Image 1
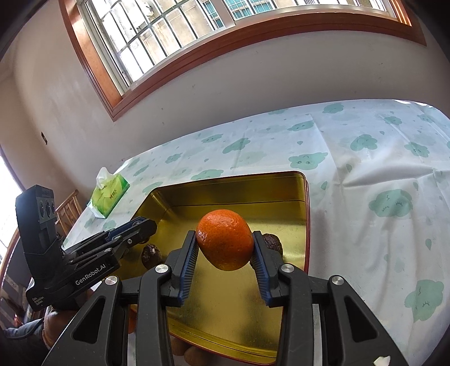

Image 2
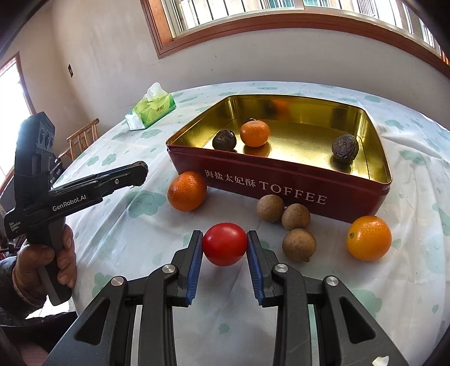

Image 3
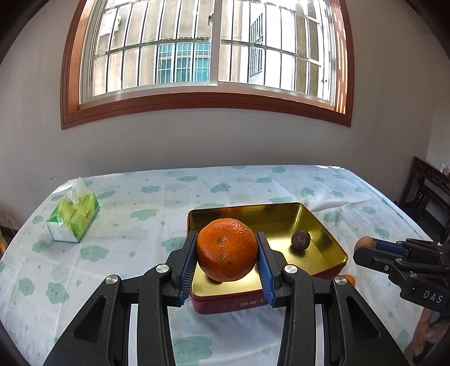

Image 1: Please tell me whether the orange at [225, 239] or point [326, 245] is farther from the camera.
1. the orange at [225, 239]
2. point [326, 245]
2

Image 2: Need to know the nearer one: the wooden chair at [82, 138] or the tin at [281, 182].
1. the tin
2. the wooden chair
1

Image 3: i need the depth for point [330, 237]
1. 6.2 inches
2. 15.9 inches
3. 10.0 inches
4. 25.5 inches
3

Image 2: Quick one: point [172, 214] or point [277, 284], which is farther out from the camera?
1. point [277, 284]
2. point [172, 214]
2

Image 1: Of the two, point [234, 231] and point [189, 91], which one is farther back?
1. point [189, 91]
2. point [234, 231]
1

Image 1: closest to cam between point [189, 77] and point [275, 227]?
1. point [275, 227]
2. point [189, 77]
1

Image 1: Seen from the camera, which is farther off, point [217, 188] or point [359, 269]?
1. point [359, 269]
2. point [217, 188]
2

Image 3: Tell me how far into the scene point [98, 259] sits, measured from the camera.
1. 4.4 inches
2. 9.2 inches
2

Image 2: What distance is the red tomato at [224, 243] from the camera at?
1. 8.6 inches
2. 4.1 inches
2

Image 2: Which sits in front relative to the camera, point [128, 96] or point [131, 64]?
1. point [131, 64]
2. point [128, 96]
1

